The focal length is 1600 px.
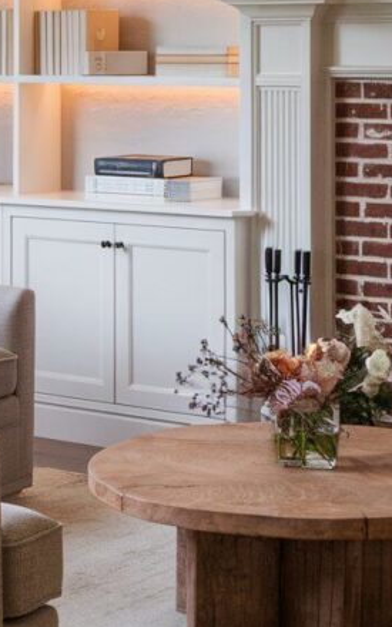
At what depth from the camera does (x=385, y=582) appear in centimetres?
381

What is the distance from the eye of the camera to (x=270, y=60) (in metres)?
5.12

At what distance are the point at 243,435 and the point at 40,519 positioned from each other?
3.45ft

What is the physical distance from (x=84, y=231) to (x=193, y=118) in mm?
591

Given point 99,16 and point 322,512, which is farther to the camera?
point 99,16

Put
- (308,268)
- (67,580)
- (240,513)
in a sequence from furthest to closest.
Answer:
(308,268) > (67,580) > (240,513)

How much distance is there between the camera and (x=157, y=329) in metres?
5.36

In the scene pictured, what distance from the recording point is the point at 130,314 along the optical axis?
17.8ft

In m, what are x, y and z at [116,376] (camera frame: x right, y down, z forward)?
(-0.27, 0.21, 5.49)

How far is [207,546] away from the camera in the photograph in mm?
3483

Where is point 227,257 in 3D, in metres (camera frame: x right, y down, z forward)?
(0.10, -0.18, 5.18)

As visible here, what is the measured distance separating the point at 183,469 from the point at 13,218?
2219mm

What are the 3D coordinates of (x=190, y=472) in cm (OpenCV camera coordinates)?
(-1, 35, 360)

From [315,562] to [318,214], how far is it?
180 cm

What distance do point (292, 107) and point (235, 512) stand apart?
2.09 metres

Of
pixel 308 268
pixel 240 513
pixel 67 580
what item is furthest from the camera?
pixel 308 268

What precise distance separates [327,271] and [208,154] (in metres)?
0.76

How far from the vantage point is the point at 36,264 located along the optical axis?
561 cm

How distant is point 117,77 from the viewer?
219 inches

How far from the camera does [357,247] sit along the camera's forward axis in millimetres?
5115

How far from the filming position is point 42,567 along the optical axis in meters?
2.97

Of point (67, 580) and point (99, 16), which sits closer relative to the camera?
point (67, 580)
